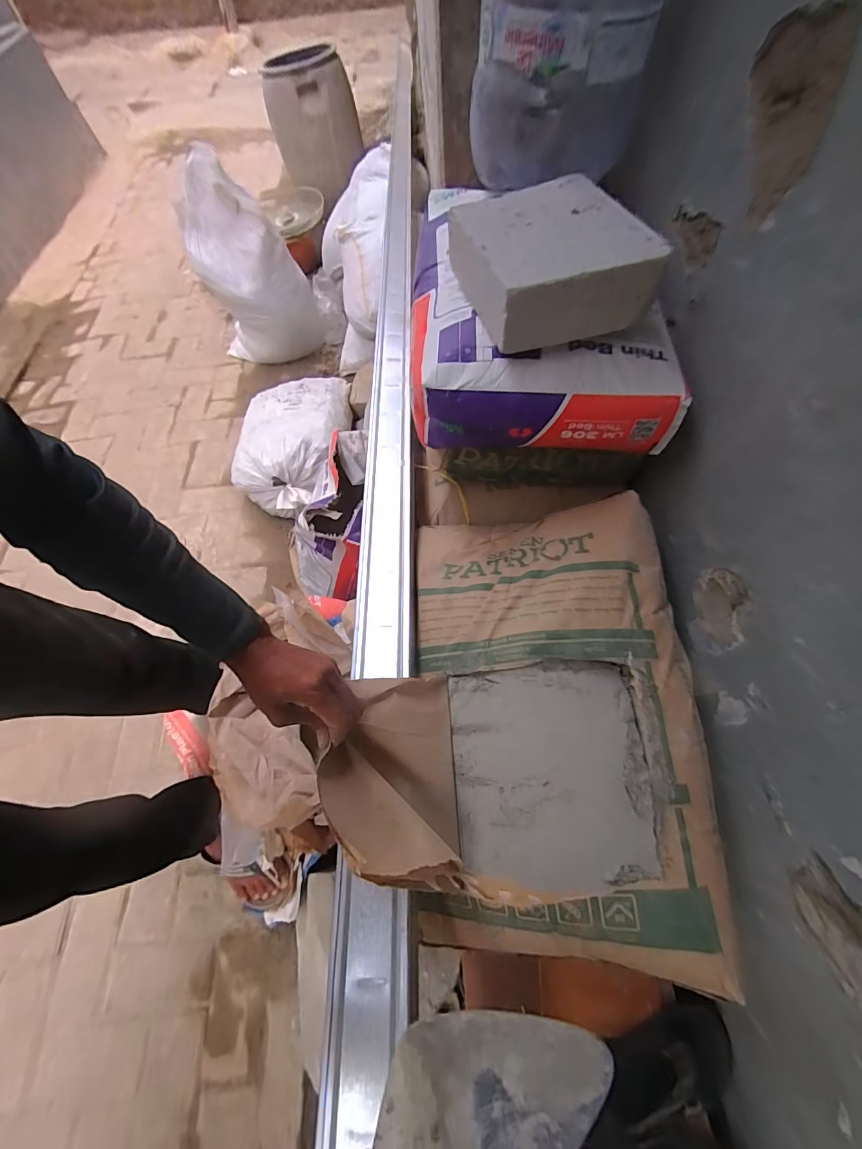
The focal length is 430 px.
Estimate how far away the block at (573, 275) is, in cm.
53.6
